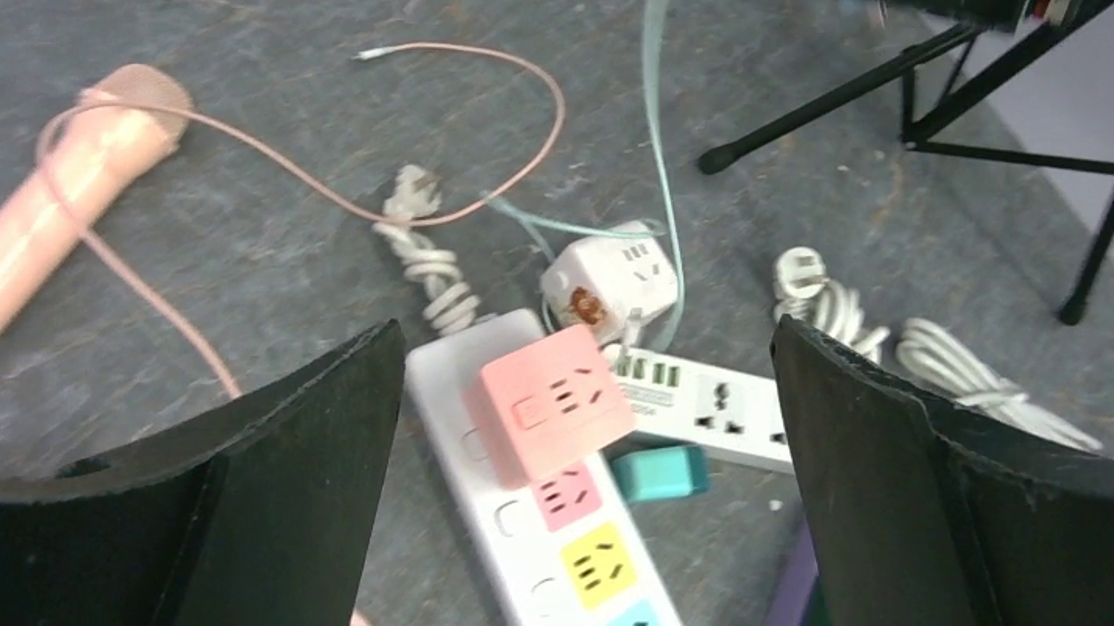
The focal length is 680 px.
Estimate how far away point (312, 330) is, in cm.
38.2
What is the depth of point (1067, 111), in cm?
67.0
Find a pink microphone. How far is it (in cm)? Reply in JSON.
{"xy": [117, 141], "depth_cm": 34.9}
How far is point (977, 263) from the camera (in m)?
0.581
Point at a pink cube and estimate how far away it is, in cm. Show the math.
Position in the image: (545, 398)
Opposite edges: (518, 350), (574, 462)
Size in the image = sqrt((574 - 518)^2 + (462 - 350)^2) = 125 px
True size: about 5.8 cm
Depth = focal length * true size / size in the image = 680 * 5.8 / 125 = 31.6 cm
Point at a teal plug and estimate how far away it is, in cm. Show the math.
Position in the image: (659, 473)
Opposite edges: (617, 479), (707, 468)
Size in the image = sqrt((707 - 617)^2 + (479 - 468)^2) = 91 px
True size: about 5.1 cm
Depth = focal length * true size / size in the image = 680 * 5.1 / 91 = 38.1 cm
